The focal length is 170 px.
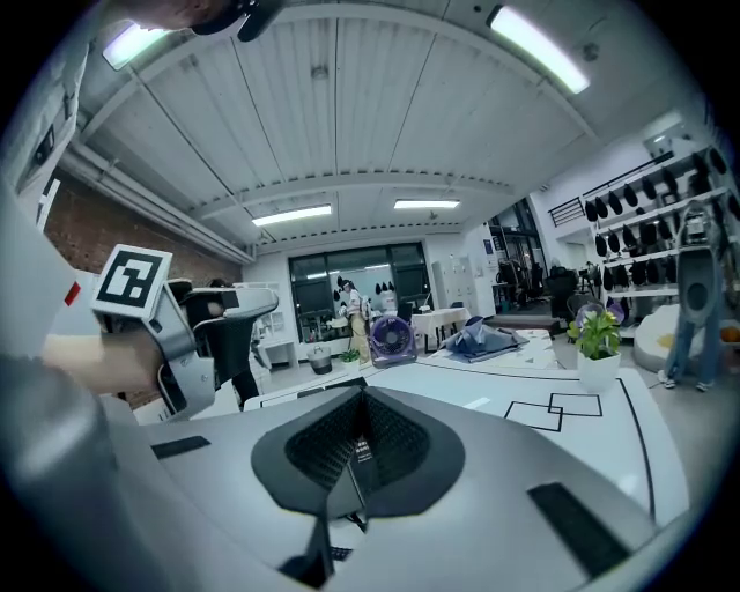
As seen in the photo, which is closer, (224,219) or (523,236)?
(224,219)

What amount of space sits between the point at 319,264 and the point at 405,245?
2.329 meters

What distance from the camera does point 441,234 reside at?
4.532 meters

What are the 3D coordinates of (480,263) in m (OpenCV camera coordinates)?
(3.345, -1.095, 4.582)

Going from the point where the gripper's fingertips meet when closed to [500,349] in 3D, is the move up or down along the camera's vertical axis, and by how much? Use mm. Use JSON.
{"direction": "down", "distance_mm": 222}

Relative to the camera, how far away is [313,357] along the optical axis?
2.881m

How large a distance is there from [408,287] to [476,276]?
6.045 ft

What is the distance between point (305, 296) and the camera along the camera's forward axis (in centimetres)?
421.2

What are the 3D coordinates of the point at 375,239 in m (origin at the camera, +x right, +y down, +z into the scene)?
(0.213, -1.528, 4.300)

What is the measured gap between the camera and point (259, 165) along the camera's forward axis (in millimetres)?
1684

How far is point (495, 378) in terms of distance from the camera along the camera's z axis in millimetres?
363

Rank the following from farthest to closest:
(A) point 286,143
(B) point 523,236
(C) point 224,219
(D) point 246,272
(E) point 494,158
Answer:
1. (B) point 523,236
2. (D) point 246,272
3. (C) point 224,219
4. (E) point 494,158
5. (A) point 286,143

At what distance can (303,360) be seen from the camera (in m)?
3.836

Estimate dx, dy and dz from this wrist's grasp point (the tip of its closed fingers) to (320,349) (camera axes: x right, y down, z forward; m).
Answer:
(-0.808, 0.828, 2.891)

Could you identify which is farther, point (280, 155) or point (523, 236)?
point (523, 236)

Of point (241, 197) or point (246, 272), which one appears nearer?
point (241, 197)

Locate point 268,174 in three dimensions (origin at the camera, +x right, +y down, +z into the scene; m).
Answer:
(-1.313, -1.695, 1.873)

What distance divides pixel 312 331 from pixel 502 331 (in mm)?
3960

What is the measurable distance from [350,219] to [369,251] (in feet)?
3.552

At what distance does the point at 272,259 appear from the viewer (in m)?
3.990

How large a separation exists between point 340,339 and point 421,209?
346.9 centimetres

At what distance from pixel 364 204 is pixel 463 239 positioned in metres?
3.212

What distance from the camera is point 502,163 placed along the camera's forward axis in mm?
2008

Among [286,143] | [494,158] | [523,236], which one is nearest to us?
[286,143]

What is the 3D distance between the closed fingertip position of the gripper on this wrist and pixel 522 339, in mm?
1203

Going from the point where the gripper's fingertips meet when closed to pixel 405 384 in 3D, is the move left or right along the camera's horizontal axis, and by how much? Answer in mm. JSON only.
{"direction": "right", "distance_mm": 116}

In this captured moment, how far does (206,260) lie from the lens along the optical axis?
2.558 m
